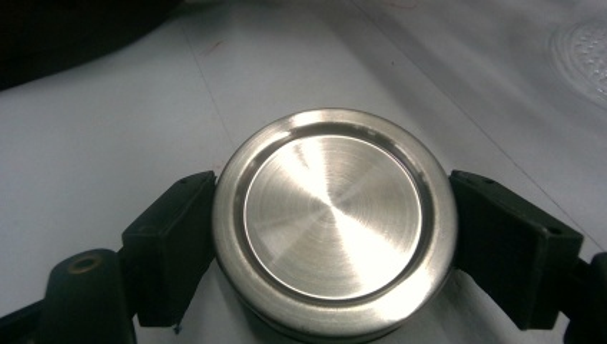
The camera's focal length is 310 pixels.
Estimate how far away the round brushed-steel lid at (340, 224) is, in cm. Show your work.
True size ≈ 6.0 cm
Edges: (214, 224), (455, 224)
Apparent size = 455 - 214 = 241 px
Depth = focal length × true size / apparent size = 310 × 6.0 / 241 = 7.7 cm
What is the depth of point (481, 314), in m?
0.089
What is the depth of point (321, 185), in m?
0.083
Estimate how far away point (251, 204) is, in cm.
8.3
